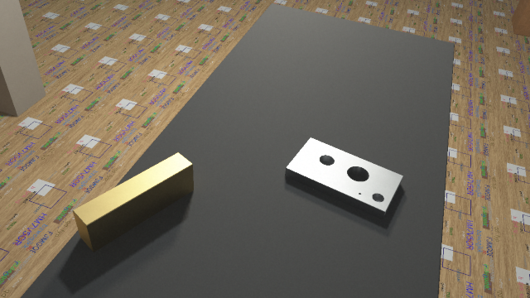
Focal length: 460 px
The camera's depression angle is 41 deg.
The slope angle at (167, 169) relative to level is 0 deg.
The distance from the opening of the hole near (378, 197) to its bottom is 0.9 centimetres.
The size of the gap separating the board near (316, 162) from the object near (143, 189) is 15.5 centimetres.
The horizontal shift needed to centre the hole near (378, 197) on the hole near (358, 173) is 5.8 centimetres.
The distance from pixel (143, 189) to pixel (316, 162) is 29.3 centimetres.
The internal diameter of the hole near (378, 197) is 1.9 centimetres.
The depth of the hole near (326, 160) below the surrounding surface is 1.4 centimetres.
